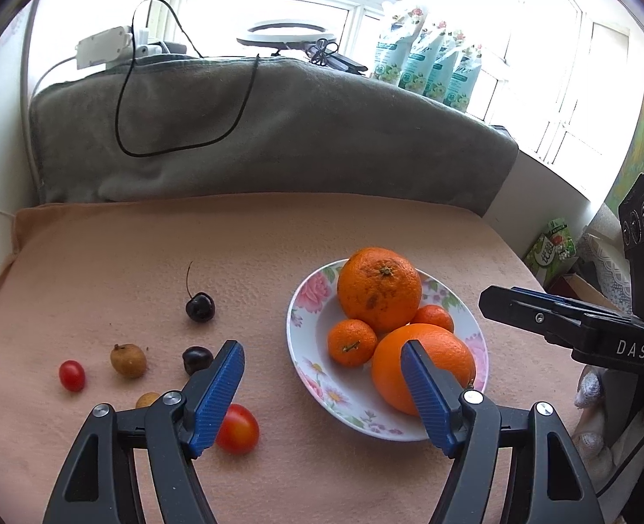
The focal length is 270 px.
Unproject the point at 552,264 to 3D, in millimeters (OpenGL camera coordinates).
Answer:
(690, 2, -580)

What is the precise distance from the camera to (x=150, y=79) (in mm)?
199

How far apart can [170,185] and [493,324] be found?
43.3 centimetres

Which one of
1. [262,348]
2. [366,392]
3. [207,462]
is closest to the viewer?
[207,462]

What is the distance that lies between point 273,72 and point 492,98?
1438 mm

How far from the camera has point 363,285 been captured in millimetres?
202

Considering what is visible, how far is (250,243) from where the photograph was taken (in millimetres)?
293

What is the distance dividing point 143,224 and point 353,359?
0.949 ft

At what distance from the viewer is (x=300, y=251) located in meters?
0.30

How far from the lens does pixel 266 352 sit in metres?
0.20

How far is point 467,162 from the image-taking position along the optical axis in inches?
15.66

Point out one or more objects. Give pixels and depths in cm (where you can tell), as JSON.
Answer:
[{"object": "green carton", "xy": [549, 250], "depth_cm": 58.4}, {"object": "floral plate", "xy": [302, 309], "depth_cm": 21.0}, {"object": "grey blanket", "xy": [263, 128], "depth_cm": 28.1}, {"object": "black cable", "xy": [117, 115]}]

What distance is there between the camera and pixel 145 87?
203 mm

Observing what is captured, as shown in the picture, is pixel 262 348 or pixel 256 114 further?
pixel 256 114

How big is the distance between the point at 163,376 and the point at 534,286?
524 mm

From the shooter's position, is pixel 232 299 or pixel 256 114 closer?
pixel 232 299

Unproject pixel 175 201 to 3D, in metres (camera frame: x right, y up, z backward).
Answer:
(-0.198, 0.083, -0.317)

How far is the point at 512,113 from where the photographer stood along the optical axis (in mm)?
1094
